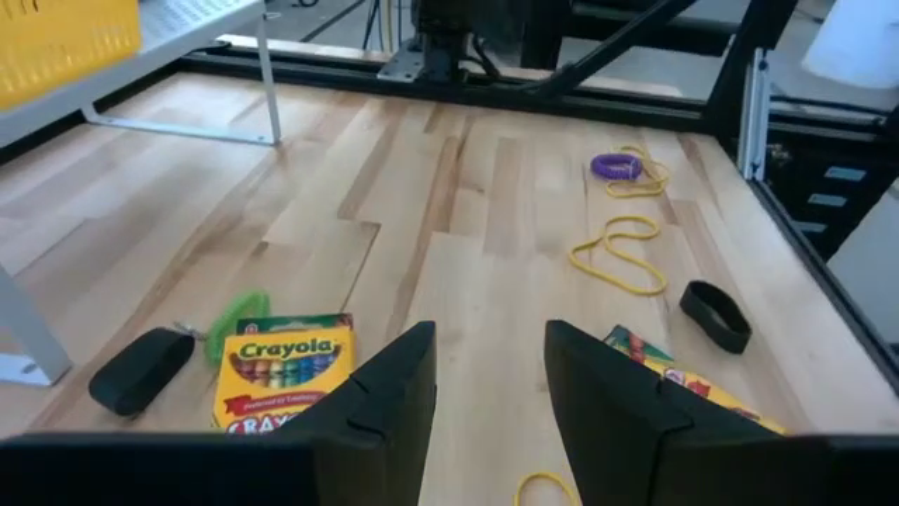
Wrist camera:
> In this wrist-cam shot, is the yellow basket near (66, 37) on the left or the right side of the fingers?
left
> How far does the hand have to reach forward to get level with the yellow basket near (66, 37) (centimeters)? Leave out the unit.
15.3
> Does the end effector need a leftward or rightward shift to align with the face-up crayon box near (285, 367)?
left
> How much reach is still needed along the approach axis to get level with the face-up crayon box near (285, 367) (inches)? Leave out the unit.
4.7
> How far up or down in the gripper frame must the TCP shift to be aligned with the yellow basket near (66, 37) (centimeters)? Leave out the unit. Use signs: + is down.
-8.2
